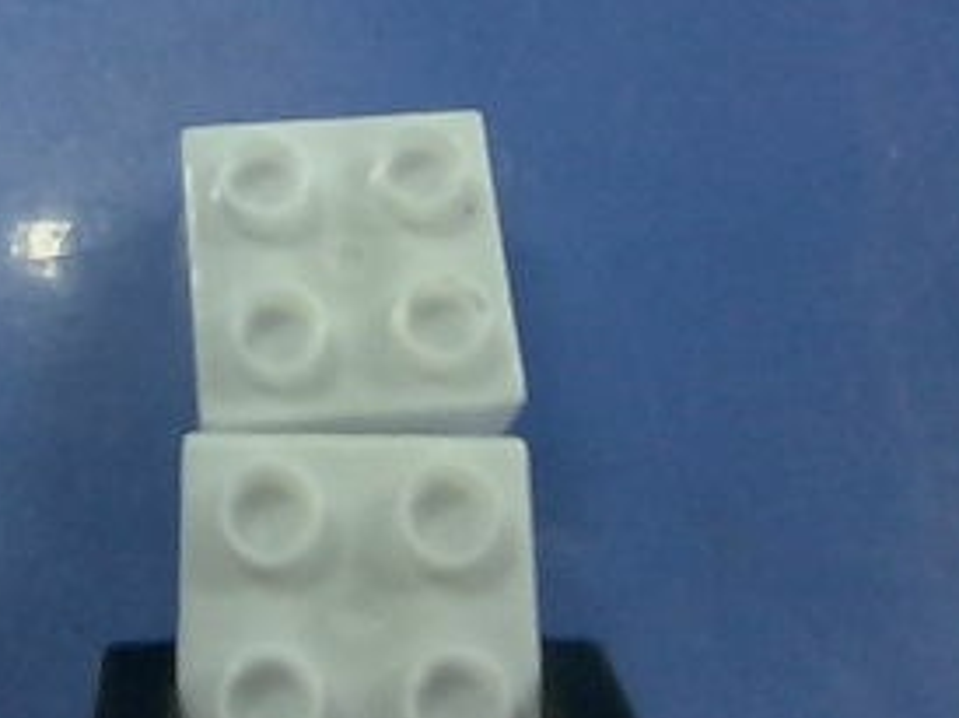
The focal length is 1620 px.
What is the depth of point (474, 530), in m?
0.147
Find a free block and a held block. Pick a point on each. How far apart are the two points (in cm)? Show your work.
Free block: at (351, 257), depth ≈ 16.4 cm
Held block: at (362, 618), depth ≈ 14.4 cm
Gap across the image ≈ 3.1 cm
Depth gap = 16.4 − 14.4 = 2.0 cm
Straight-line distance = √(gap across the image² + depth gap²) = √(3.1² + 2.0²) = 3.7 cm
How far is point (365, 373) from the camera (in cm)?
15.8
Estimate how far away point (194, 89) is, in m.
0.195
